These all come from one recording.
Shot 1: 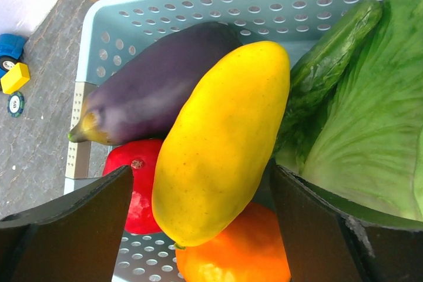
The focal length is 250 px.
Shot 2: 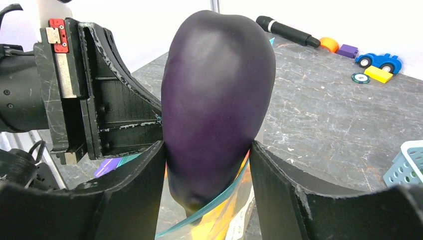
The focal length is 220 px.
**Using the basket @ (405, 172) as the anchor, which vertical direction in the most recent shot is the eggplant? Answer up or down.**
up

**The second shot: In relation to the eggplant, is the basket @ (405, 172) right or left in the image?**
right

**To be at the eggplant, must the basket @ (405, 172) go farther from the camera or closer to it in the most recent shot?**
closer

